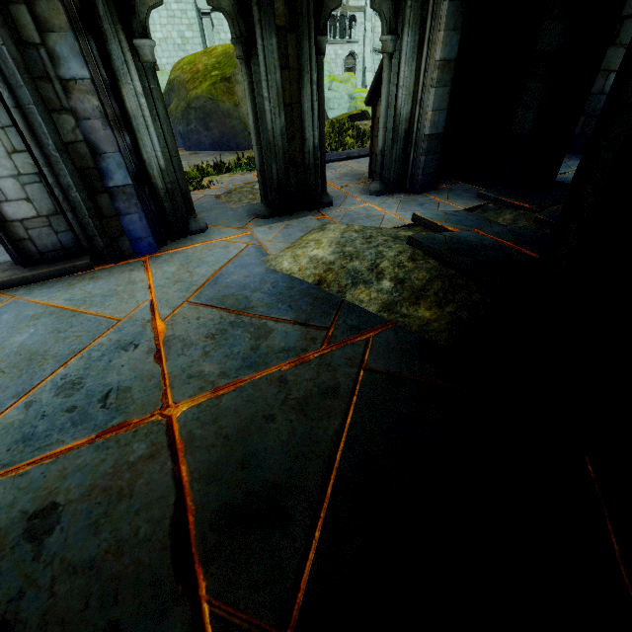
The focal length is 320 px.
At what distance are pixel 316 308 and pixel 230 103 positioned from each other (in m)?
12.2

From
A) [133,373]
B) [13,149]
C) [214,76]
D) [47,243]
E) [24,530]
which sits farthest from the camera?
[214,76]

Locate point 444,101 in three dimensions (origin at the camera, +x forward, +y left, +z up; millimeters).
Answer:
(5027, -2050, 3417)

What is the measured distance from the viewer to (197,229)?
15.4ft

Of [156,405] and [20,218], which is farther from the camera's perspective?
[20,218]

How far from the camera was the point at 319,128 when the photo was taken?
190 inches

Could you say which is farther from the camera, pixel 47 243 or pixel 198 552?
pixel 47 243

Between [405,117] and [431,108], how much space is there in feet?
1.31

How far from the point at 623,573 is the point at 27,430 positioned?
3.49m

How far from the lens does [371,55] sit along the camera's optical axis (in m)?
29.8

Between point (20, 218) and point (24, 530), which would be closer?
point (24, 530)

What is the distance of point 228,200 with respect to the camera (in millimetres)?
5867

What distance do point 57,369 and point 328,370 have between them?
2243 mm

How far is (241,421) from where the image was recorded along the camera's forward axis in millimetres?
2154

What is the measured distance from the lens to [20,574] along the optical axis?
1534 mm

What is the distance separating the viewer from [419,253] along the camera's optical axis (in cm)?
327

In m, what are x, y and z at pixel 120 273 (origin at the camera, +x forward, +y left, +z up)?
(3.90, 2.41, 0.53)

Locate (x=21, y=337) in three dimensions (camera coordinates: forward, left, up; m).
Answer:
(2.98, 2.78, -0.20)

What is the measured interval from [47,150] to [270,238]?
2538 millimetres

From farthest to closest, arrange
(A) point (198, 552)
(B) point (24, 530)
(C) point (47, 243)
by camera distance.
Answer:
1. (C) point (47, 243)
2. (B) point (24, 530)
3. (A) point (198, 552)

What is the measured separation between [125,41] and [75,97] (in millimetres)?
815

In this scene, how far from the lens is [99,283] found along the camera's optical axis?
3.71 metres

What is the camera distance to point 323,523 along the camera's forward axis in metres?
1.65
